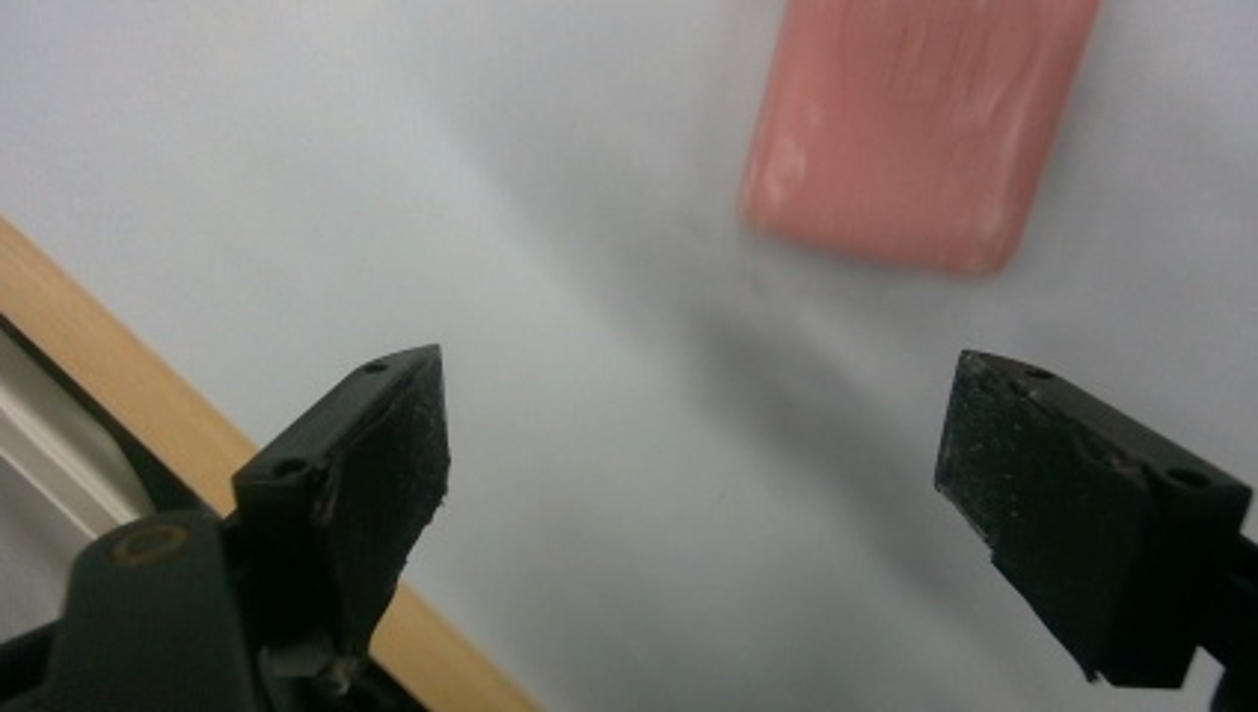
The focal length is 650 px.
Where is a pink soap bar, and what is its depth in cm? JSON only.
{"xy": [906, 126], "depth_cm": 11.5}
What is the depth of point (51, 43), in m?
0.170
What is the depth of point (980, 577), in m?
0.159
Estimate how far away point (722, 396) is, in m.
0.160
